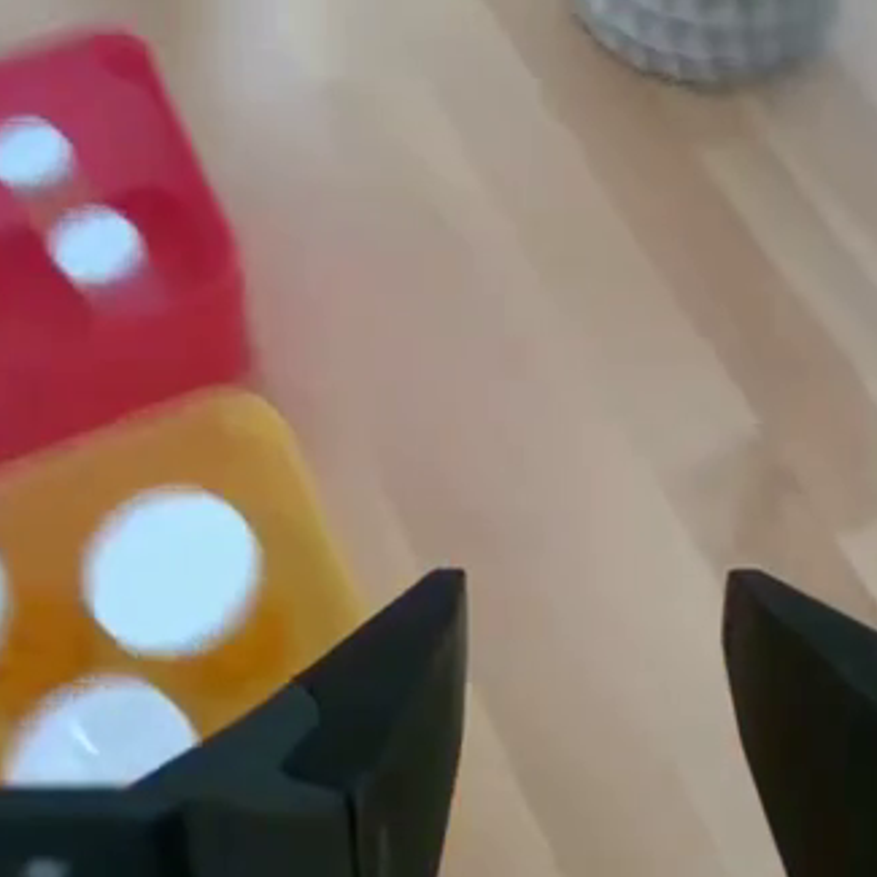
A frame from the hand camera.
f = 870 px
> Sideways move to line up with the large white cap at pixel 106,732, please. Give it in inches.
4.2 inches to the left.
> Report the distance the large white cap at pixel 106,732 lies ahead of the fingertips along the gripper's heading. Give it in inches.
3.0 inches.
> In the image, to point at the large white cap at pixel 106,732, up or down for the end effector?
Down.
